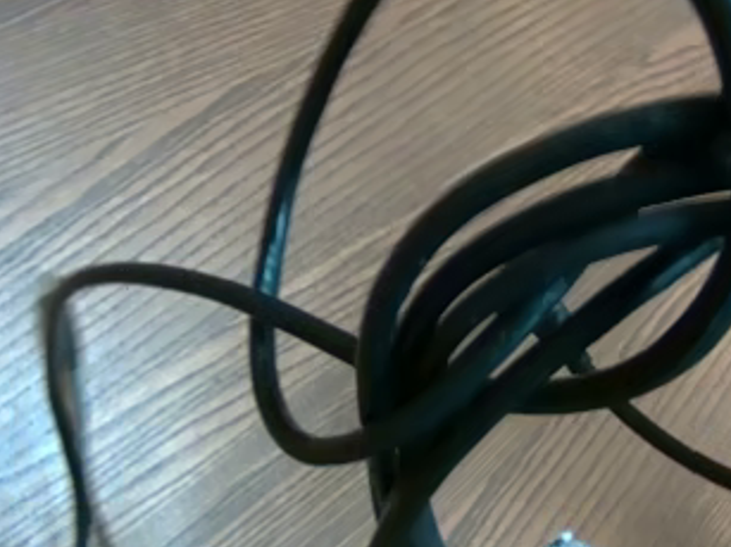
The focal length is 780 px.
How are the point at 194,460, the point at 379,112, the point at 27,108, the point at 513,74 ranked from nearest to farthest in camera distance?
the point at 194,460 < the point at 27,108 < the point at 379,112 < the point at 513,74

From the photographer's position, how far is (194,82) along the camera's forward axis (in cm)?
47.0

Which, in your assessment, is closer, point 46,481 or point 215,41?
point 46,481

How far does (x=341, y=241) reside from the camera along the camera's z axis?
0.475 metres

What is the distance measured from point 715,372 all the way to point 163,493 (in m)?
0.417

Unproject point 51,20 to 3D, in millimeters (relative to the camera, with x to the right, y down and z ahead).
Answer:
(-175, -141, 446)

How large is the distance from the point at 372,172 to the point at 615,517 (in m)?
0.274

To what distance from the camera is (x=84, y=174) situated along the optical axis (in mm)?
422

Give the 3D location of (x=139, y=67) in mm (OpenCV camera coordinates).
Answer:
(-130, -118, 458)

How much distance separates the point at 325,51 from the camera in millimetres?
507

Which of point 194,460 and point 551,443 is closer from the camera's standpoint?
point 194,460

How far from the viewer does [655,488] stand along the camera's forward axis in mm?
512

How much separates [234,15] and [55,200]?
172mm

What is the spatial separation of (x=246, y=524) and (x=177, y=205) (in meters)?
0.178

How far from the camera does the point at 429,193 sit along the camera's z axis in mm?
515

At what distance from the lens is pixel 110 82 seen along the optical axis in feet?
1.468

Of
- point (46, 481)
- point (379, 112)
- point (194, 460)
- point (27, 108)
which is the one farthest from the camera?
point (379, 112)

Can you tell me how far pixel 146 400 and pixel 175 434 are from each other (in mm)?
22

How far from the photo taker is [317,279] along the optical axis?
45.8 cm

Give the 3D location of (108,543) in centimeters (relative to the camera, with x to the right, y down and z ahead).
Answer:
(-12.2, 12.8, 36.2)

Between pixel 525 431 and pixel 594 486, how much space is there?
2.42 inches

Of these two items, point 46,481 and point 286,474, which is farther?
point 286,474

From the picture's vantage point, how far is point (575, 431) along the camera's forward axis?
49.9 centimetres
